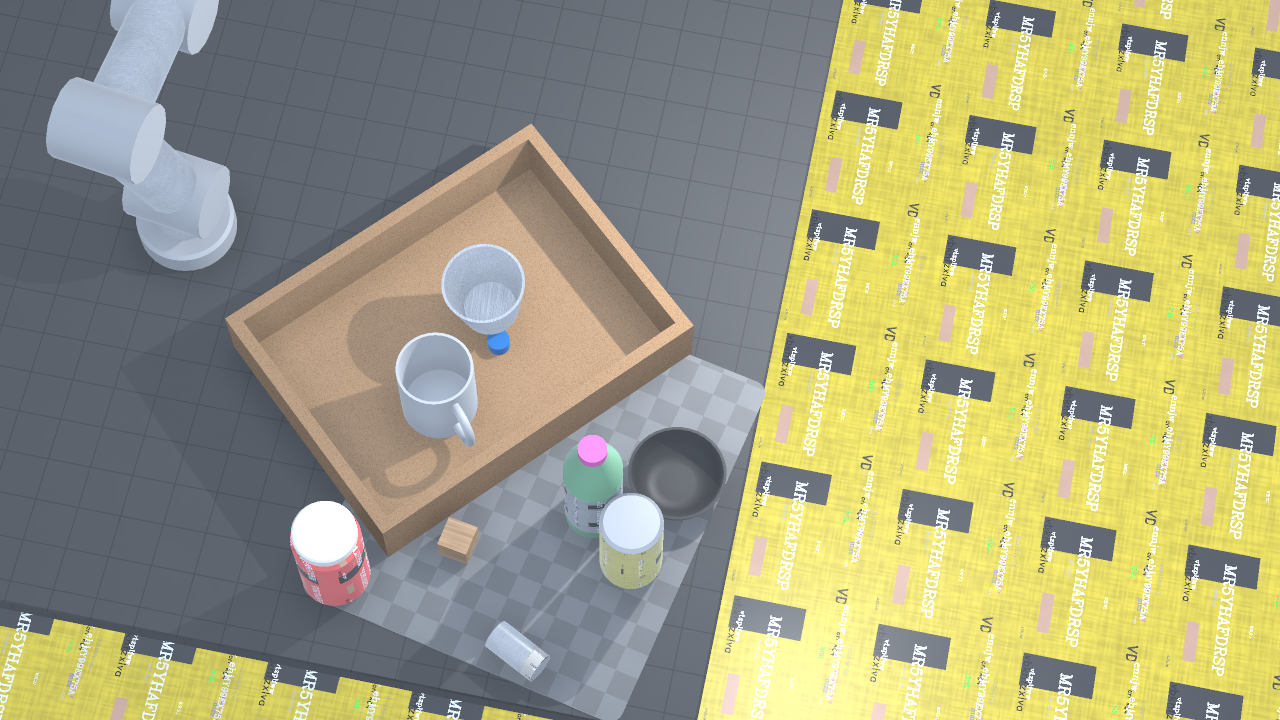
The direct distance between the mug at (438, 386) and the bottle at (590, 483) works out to 0.27m.
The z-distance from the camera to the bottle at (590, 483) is 2.78m.
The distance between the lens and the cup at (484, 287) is 3.00m.
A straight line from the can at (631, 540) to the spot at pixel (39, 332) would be 0.72m long.
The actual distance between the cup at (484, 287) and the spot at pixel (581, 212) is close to 0.13m.
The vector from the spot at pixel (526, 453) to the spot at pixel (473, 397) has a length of 0.08m.
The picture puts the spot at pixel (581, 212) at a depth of 3.00m.
